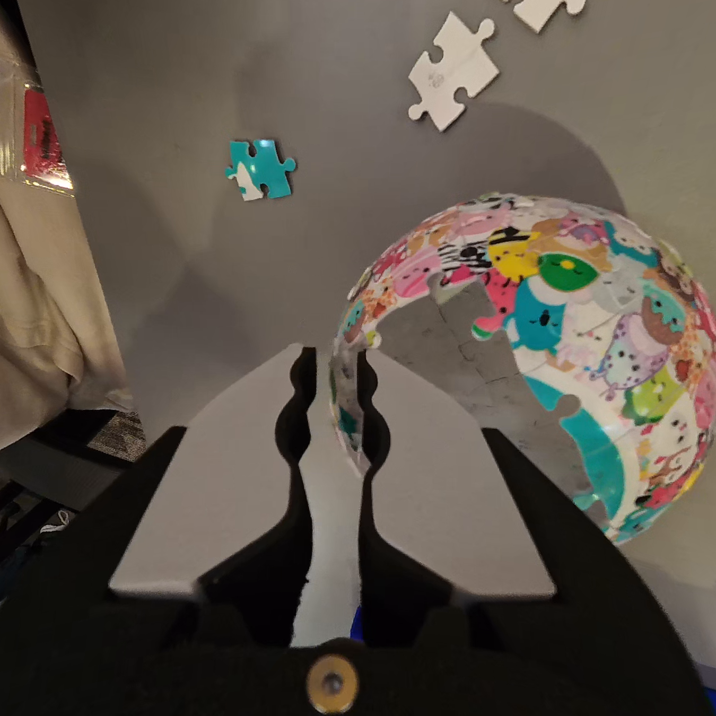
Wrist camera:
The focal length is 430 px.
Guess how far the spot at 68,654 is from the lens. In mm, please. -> 50 mm
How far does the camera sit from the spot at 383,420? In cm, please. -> 9.6 cm
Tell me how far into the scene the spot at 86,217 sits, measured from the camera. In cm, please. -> 27.3 cm
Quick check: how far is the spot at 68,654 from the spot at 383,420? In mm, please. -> 67 mm
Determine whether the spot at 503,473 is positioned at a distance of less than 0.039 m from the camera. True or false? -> false
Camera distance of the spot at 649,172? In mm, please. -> 180 mm
